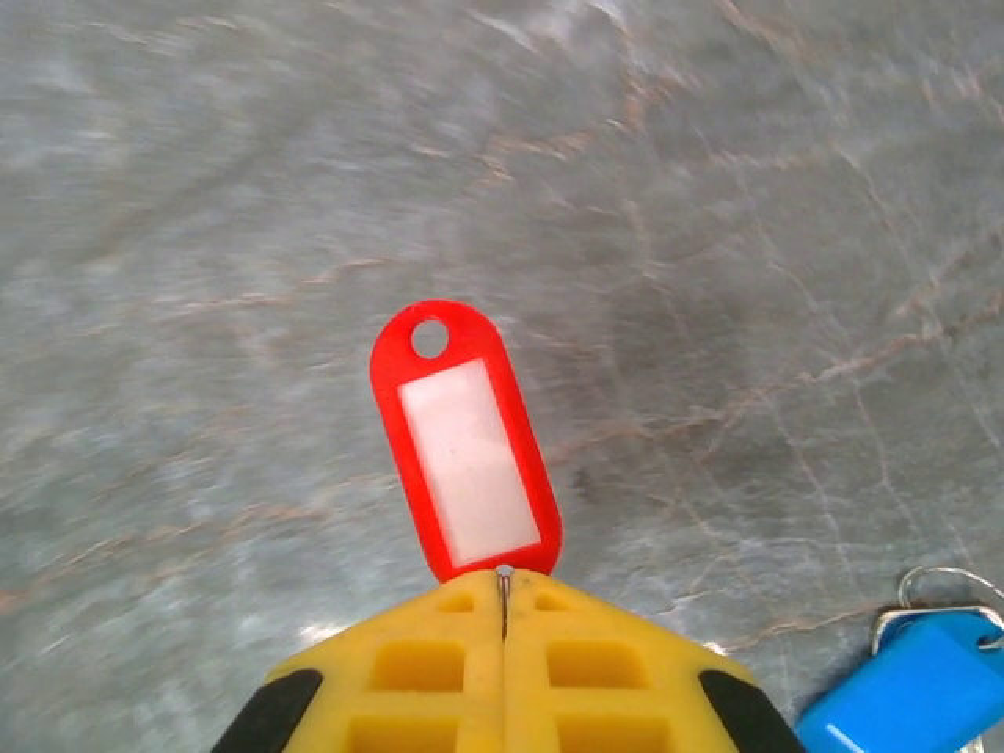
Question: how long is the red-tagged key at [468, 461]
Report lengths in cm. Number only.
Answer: 4.3

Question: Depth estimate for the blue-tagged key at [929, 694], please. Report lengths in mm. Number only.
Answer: 116

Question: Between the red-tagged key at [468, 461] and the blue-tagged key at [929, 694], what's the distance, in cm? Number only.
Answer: 10.1

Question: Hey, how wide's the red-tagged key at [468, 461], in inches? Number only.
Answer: 0.9

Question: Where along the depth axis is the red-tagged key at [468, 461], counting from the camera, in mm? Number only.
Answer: 97

